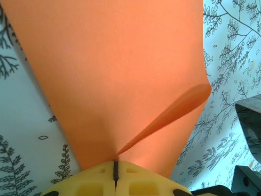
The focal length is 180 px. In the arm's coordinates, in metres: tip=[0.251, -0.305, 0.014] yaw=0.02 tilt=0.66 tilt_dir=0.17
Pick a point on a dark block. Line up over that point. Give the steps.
Dark block: pixel (248, 131)
Spot straight below the gripper: (113, 168)
Offset right in the picture ~ 0.083 m
Offset up in the picture ~ 0.006 m
Picture right, in the arm's axes = (cos(yaw), sin(yaw)) = (cos(0.02), sin(0.02)) = (1.000, 0.020)
Picture up, in the arm's axes = (-sin(yaw), cos(yaw)) = (-0.020, 1.000)
Move = offset right * picture right + offset up * picture up = 0.083 * (1.000, 0.020) + 0.006 * (-0.020, 1.000) = (0.083, 0.008) m
New position = tip + move = (0.251, -0.305) + (0.083, 0.008) = (0.334, -0.297) m
Length of the move = sqrt(0.083**2 + 0.008**2) = 0.083 m
Already lined up (within 0.02 m)? 0.083 >= 0.02, so no
